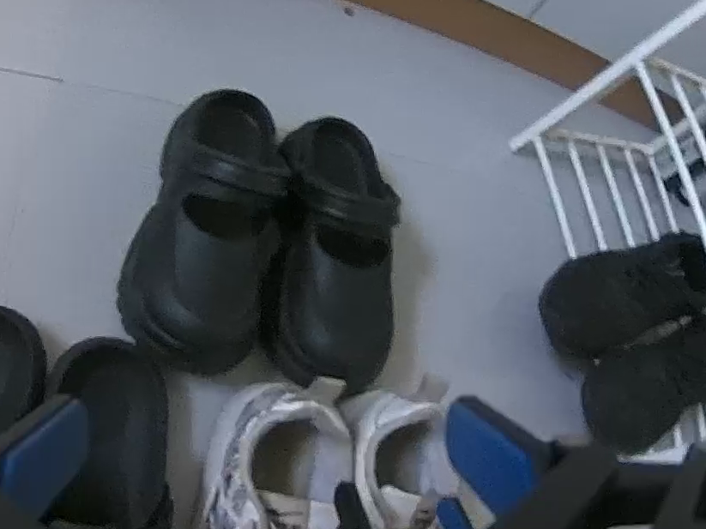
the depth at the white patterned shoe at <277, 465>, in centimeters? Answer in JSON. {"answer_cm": 46.2}
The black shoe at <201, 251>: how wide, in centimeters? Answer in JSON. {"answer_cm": 10.5}
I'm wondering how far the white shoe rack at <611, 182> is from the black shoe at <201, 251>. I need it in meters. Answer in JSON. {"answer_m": 0.592}
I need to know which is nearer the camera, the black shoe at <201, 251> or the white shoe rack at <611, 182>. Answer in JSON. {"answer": "black shoe"}
